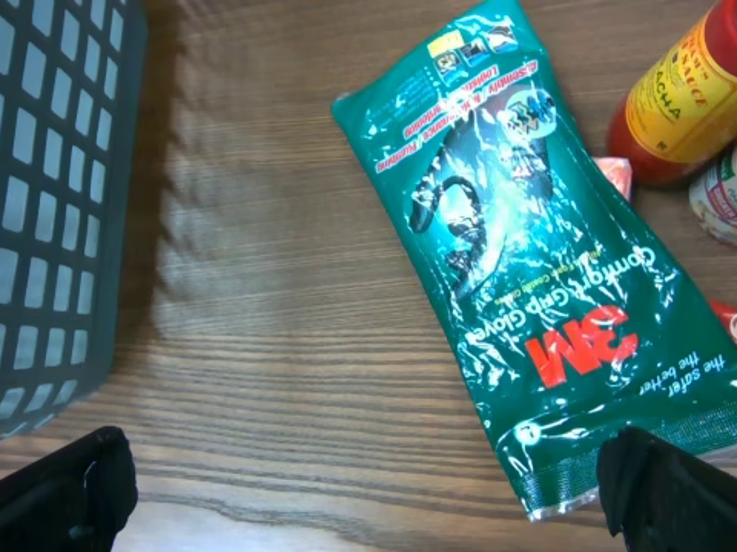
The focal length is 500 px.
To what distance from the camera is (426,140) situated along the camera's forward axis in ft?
1.04

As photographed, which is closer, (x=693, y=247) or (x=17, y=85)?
(x=17, y=85)

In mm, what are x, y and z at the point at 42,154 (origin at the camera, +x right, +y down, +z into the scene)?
(-175, -66, 268)

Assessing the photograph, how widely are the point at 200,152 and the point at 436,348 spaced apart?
22.5 centimetres

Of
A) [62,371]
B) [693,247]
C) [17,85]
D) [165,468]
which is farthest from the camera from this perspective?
[165,468]

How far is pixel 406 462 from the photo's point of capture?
1.040 feet

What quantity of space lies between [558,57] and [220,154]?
25.1 cm

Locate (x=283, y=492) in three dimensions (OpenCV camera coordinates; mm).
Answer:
(-56, 142, 326)

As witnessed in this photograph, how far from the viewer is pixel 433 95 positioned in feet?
1.03

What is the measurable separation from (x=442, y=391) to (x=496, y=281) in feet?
0.27

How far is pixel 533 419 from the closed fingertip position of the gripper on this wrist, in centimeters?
21.6

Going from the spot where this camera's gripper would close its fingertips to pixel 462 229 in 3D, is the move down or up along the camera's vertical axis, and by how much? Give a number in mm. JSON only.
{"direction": "up", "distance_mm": 63}

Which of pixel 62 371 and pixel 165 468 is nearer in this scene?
pixel 62 371

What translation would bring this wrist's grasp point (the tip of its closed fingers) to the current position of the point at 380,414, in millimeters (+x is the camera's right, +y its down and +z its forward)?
(7, 56, 229)

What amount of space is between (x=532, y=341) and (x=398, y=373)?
3.50 inches

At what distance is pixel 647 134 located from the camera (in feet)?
0.87

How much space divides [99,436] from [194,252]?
0.947ft

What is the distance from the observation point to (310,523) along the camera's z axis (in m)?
0.32

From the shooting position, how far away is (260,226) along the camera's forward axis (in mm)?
357

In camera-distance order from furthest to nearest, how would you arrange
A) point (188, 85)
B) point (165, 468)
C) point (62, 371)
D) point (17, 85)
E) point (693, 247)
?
point (188, 85), point (165, 468), point (693, 247), point (62, 371), point (17, 85)

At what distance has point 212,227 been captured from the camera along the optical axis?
0.36 meters

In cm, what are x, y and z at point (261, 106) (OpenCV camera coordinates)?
(-7.9, -12.6, 37.2)

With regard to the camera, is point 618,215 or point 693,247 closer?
point 618,215

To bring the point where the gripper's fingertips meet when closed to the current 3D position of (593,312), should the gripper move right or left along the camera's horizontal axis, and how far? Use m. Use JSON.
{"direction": "right", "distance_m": 0.123}

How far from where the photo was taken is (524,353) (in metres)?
0.29

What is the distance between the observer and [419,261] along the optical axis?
31.9 centimetres

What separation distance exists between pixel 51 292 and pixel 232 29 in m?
0.24
